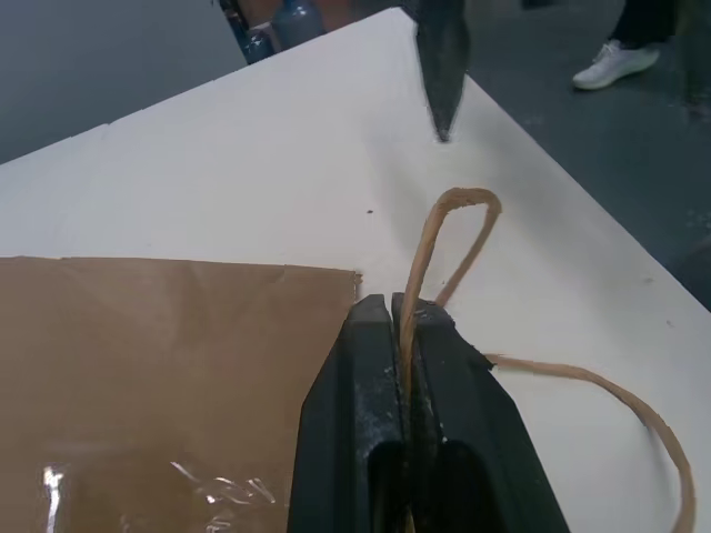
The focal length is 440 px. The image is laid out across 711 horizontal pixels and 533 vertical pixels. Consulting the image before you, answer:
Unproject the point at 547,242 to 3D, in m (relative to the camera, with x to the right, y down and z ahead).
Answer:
(0.089, -0.012, 0.204)

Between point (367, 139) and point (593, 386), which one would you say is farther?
point (367, 139)

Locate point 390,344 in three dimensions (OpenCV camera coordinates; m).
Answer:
(0.006, 0.013, 0.072)

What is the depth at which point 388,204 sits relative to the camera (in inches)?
10.36

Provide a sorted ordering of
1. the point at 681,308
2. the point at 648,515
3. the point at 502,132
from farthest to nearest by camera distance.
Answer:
the point at 502,132 > the point at 681,308 > the point at 648,515

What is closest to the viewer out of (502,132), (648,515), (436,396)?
(436,396)

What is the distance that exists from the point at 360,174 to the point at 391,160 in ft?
0.075

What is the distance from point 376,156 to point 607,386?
208mm

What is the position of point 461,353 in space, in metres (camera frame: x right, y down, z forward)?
(0.017, 0.014, 0.071)

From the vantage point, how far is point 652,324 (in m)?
0.162

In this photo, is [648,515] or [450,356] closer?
[450,356]

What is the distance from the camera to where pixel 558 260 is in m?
0.196

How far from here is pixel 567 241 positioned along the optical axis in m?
0.201

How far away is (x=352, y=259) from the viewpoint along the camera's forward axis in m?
0.231

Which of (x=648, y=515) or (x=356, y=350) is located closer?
(x=356, y=350)

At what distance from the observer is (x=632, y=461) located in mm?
135

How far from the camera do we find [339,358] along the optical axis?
0.234 feet

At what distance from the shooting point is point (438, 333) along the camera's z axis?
2.92 inches

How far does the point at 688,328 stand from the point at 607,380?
0.121ft

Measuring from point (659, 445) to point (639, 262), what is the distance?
0.078 m

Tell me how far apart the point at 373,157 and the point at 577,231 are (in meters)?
0.148

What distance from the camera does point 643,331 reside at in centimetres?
16.1

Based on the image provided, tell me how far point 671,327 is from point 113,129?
23.04 inches
